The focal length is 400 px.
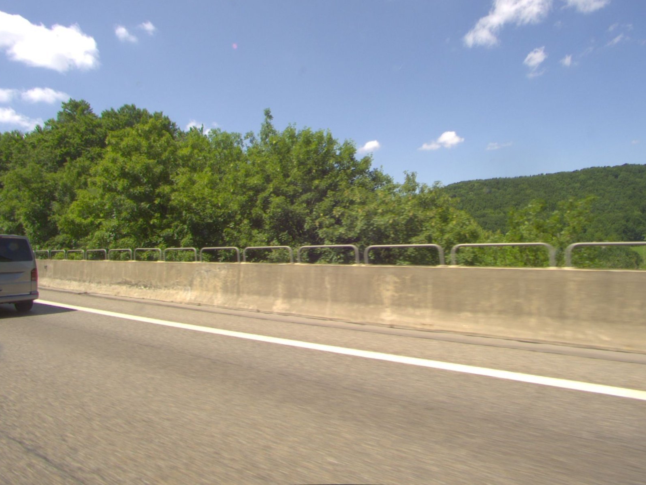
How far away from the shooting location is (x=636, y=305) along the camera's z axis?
565cm

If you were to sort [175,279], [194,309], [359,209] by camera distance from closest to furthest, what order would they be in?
1. [194,309]
2. [175,279]
3. [359,209]

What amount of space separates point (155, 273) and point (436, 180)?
16.3 meters

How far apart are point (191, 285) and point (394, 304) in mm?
6533

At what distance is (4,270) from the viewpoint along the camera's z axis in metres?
9.18

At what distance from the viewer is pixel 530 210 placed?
19997 mm

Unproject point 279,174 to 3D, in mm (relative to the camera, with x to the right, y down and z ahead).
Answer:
(-1988, -2990, 18323)

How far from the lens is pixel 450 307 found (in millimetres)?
7207

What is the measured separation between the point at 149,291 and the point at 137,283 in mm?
917

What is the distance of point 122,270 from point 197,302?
4721mm

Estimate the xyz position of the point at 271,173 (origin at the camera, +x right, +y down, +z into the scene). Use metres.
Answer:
(-2.28, -2.94, 17.95)

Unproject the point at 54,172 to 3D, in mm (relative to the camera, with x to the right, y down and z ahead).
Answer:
(-25836, -6452, 39323)

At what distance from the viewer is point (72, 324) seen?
8.34m

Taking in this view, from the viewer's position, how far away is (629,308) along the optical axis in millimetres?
5680

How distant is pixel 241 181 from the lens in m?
18.8

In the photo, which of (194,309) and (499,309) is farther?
(194,309)

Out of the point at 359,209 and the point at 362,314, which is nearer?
the point at 362,314

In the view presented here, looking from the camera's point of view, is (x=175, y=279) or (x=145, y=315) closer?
(x=145, y=315)

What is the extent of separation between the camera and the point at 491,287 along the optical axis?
22.4 ft

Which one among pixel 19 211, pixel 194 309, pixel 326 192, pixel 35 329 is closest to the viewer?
pixel 35 329

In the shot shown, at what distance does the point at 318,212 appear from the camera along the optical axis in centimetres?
1680

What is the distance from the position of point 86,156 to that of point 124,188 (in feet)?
114

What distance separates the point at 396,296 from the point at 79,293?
12.4 metres
